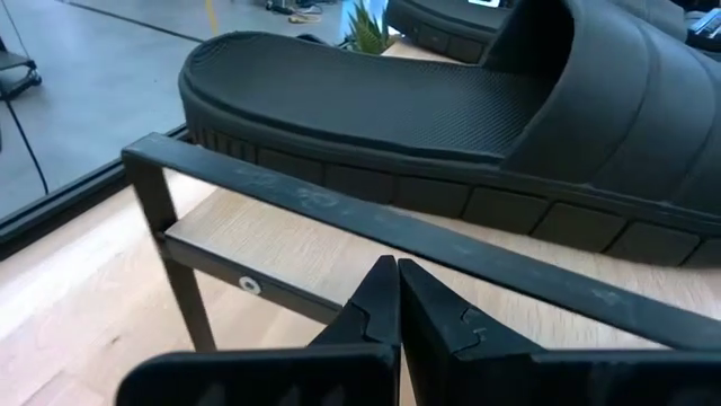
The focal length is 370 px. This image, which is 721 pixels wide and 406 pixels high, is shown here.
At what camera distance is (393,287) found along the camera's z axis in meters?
0.083

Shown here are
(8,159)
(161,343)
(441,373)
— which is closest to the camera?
(441,373)

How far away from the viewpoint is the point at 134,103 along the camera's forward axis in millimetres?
2076

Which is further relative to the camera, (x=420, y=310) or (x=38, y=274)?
(x=38, y=274)

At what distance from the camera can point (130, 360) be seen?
9.67 inches

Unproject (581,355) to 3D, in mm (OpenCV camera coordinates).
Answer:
(21, 14, 35)

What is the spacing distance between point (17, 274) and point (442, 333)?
0.361 m

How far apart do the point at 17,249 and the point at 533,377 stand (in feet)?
1.322

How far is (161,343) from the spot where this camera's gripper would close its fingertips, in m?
0.227

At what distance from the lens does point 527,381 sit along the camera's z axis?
0.125ft

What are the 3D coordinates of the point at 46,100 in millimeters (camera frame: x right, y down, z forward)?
(-1746, -584, 1988)

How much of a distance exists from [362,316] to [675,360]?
4.6cm

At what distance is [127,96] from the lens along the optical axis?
213.0 cm

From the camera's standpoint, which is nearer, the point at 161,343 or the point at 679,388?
the point at 679,388

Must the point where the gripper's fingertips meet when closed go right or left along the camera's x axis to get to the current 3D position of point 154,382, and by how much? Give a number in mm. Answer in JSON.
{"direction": "left", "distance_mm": 31}

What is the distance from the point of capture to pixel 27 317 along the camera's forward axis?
0.259 metres

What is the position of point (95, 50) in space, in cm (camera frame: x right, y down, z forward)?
(-187.1, -109.2, 251.5)

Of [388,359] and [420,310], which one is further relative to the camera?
[420,310]

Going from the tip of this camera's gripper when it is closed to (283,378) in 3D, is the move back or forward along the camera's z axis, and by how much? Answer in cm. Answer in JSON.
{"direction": "back", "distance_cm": 7.4}

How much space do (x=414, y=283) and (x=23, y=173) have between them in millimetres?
2112

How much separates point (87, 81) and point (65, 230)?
97.21 inches

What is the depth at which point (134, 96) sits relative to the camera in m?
2.139

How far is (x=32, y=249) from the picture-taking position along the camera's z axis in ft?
0.989

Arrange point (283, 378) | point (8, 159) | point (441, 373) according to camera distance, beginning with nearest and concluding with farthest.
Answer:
point (283, 378) → point (441, 373) → point (8, 159)

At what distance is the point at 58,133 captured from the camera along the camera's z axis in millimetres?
1795

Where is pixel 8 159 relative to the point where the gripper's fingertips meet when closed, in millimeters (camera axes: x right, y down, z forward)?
(-1601, -231, 1508)
